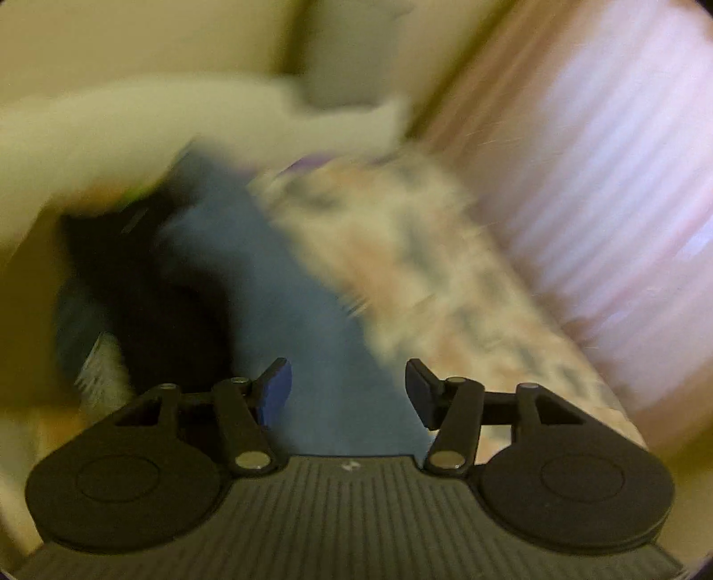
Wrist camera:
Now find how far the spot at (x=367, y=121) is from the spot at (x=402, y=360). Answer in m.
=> Straight line: 0.760 m.
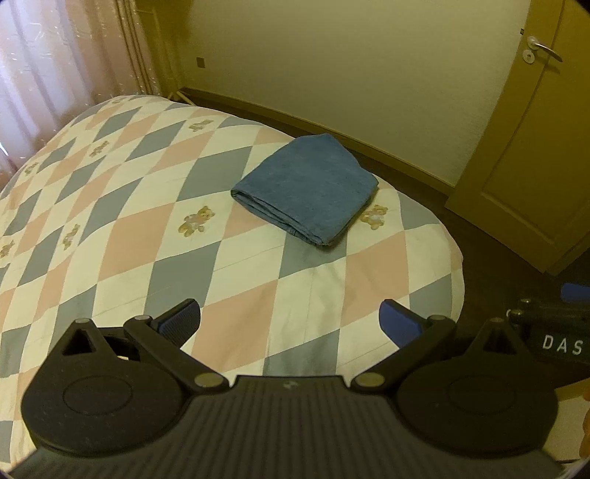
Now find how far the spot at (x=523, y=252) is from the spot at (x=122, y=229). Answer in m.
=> Straight line: 1.750 m.
